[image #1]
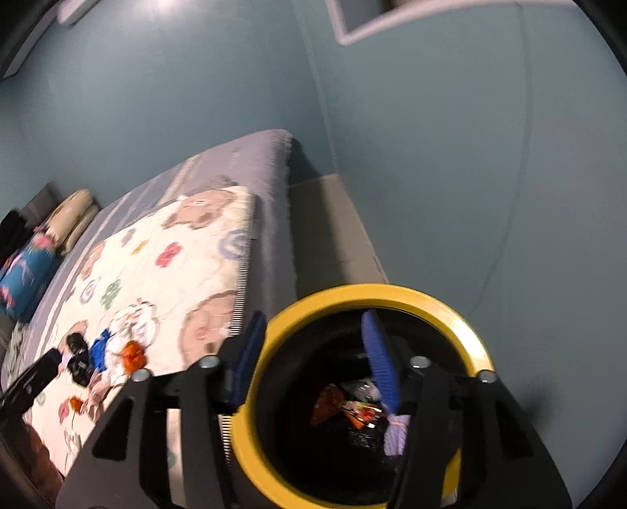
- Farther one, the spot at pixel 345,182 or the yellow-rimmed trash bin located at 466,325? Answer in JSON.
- {"estimate": "spot at pixel 345,182"}
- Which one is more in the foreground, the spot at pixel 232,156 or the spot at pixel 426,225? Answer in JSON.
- {"estimate": "spot at pixel 426,225"}
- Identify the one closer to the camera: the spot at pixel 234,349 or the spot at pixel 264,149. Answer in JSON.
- {"estimate": "spot at pixel 234,349"}
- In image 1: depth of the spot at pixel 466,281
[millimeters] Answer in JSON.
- {"estimate_mm": 329}
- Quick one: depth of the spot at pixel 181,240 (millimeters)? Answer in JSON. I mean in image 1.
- {"estimate_mm": 518}
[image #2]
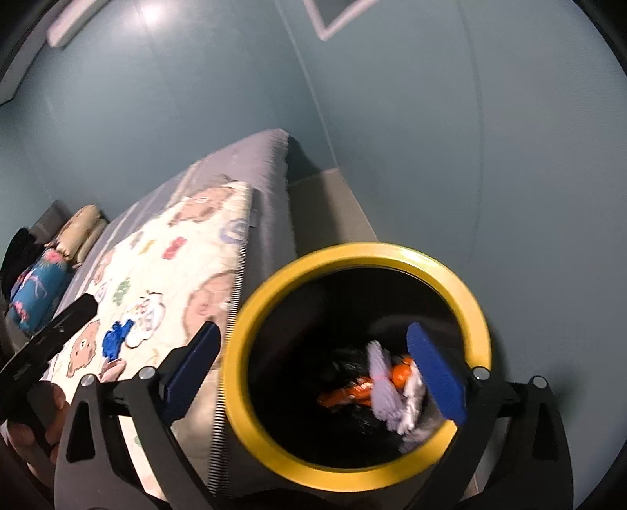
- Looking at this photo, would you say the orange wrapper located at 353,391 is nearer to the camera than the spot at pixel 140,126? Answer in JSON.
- {"estimate": true}
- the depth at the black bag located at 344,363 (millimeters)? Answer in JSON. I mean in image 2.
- {"estimate_mm": 362}
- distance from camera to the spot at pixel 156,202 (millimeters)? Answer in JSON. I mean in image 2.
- {"estimate_mm": 1202}
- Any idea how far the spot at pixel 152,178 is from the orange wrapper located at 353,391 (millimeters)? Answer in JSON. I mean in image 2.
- {"estimate_mm": 1980}
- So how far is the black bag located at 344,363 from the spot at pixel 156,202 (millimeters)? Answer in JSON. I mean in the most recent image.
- {"estimate_mm": 1402}
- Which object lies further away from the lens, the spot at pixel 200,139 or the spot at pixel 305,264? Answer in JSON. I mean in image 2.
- {"estimate": "spot at pixel 200,139"}
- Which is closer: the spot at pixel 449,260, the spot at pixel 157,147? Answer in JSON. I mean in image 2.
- {"estimate": "spot at pixel 449,260"}
